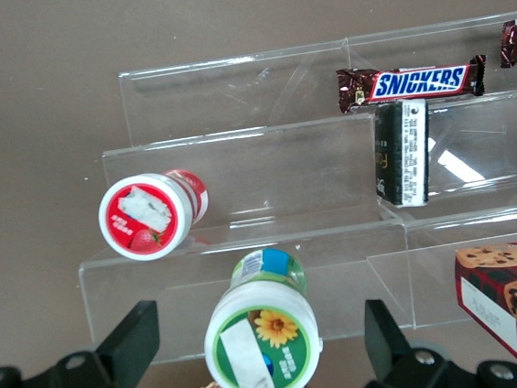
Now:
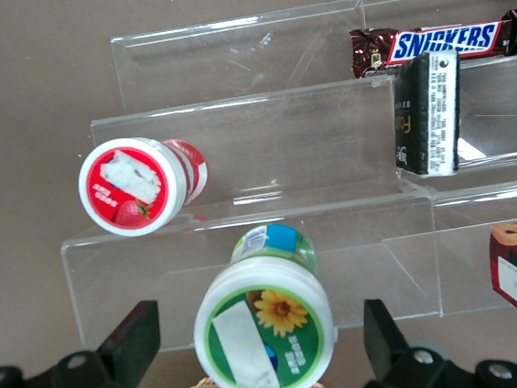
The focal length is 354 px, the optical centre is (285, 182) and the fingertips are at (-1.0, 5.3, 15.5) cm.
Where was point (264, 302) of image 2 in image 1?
[262, 319]
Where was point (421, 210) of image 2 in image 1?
[396, 236]
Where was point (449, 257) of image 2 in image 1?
[423, 275]
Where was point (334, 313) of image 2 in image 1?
[320, 327]
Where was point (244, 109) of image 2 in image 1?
[242, 142]
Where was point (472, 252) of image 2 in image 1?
[441, 271]
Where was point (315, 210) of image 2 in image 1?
[304, 236]
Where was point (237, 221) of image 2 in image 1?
[236, 246]
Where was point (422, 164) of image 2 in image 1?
[397, 196]
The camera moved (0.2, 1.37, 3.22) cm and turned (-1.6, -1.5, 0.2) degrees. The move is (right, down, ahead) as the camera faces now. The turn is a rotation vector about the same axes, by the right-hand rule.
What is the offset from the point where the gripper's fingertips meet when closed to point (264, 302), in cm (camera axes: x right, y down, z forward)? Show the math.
Same point in image 1: (262, 319)
Lens distortion: small
Without the rotation = (262, 319) rotated by (1.6, 1.5, -0.2) degrees = (272, 308)
Disparity in x = 272 - 264 = 8 px, too small to triangulate
Estimated depth ≈ 13.1 cm
Right of the camera = (x - centre x) · depth / focal length = (264 - 285) · 13.1 / 354 = -0.8 cm
Down from the camera = (y - centre y) · depth / focal length = (302 - 182) · 13.1 / 354 = 4.4 cm
Offset = (right, down, depth) - fingertips = (-0.8, 4.4, 13.1) - (-1.0, 5.3, 15.5) = (0.2, -0.9, -2.4) cm
Is that point where the fingertips would close? maybe
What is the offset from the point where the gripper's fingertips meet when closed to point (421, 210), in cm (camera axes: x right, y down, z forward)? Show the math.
Same point in image 1: (396, 236)
Lens distortion: small
Without the rotation = (396, 236) rotated by (1.6, 1.5, -0.2) degrees = (406, 226)
Disparity in y = 226 - 210 = 16 px
Pixels from centre = 226 - 182 = 44 px
Depth = (focal length · move down - pixels from centre · move ahead) / disparity = (354 · 1.37 - 44 · 3.22) / 16 = (484.98 - 141.68) / 16 = 343.3 / 16 = 21.5 cm
Right of the camera = (x - centre x) · depth / focal length = (421 - 285) · 21.5 / 354 = 8.3 cm
Down from the camera = (y - centre y) · depth / focal length = (210 - 182) · 21.5 / 354 = 1.7 cm
Offset = (right, down, depth) - fingertips = (8.3, 1.7, 21.5) - (-1.0, 5.3, 15.5) = (9.3, -3.6, 6.0) cm
Is that point where the fingertips would close? no
